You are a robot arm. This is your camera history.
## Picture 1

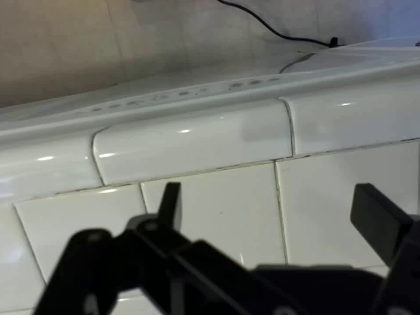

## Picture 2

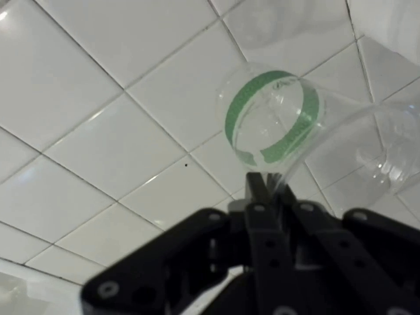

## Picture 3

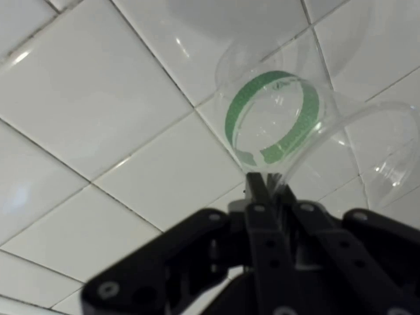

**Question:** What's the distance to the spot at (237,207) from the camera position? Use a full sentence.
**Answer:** As far as I can tell, the spot at (237,207) is 139 millimetres from the camera.

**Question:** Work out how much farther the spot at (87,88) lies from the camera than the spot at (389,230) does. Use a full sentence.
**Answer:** Relative to the camera, the spot at (87,88) is deeper than the spot at (389,230) by 116 millimetres.

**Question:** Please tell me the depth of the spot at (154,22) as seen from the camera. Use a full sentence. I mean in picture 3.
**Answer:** Measured from the camera, the spot at (154,22) is 214 millimetres away.

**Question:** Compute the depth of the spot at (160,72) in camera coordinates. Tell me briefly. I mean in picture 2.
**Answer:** The depth at the spot at (160,72) is 309 millimetres.

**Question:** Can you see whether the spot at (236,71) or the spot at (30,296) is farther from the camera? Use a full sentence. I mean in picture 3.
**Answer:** Looking at the spot at (236,71) and the spot at (30,296), the one further back is the spot at (30,296).

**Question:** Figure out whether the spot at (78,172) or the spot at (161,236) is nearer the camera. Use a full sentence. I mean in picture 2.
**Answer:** From the camera's viewpoint, the closer of the spot at (161,236) and the spot at (78,172) is the spot at (161,236).

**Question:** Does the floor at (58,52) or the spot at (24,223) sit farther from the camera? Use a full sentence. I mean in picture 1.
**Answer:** Out of the floor at (58,52) and the spot at (24,223), the one further from the camera is the floor at (58,52).

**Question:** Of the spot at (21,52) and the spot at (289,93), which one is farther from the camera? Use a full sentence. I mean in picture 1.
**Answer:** Comparing the spot at (289,93) with the spot at (21,52), the object at greater depth is the spot at (21,52).

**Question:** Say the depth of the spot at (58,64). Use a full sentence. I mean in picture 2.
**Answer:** As far as I can tell, the spot at (58,64) is 279 millimetres from the camera.

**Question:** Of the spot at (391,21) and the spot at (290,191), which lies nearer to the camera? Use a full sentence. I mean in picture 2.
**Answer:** Out of the spot at (391,21) and the spot at (290,191), closest to the camera is the spot at (290,191).

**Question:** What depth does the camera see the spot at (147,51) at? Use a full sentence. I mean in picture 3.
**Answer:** The camera is separated from the spot at (147,51) by 225 millimetres.

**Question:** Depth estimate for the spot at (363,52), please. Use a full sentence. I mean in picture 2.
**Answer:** The image puts the spot at (363,52) at a depth of 363 millimetres.

